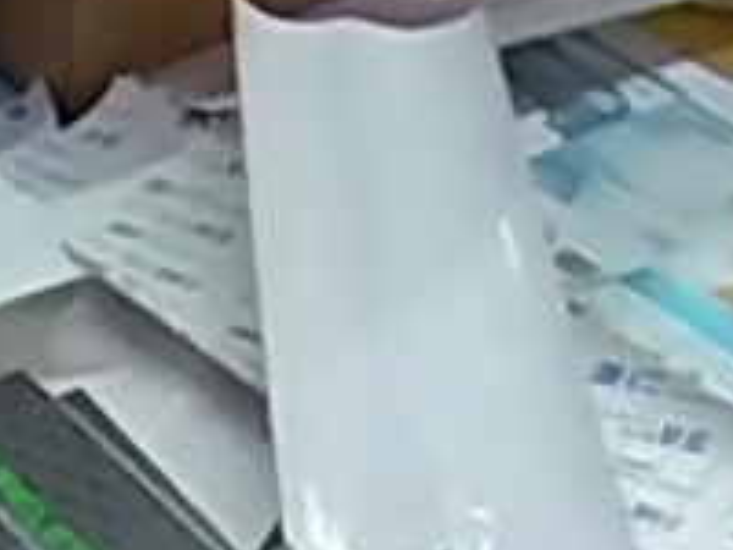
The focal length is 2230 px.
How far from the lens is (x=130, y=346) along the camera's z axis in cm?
61.8

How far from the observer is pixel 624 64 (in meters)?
0.792

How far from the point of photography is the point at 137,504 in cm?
52.9

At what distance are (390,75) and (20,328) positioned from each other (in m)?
0.139

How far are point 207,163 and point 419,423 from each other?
0.148m

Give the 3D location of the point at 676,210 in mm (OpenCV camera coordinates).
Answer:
(99, -20, 722)

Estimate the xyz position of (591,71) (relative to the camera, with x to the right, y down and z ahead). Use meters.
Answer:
(0.078, -0.071, 0.787)

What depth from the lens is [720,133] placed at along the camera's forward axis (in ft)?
2.482

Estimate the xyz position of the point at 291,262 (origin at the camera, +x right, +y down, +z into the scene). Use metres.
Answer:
(-0.021, -0.004, 0.617)

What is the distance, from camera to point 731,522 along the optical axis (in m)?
0.585

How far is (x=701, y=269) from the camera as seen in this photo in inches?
27.47

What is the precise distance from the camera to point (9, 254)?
2.017 ft

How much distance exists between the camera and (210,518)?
1.769ft

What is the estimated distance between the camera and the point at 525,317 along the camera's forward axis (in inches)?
24.69

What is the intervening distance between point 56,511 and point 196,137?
0.205 m
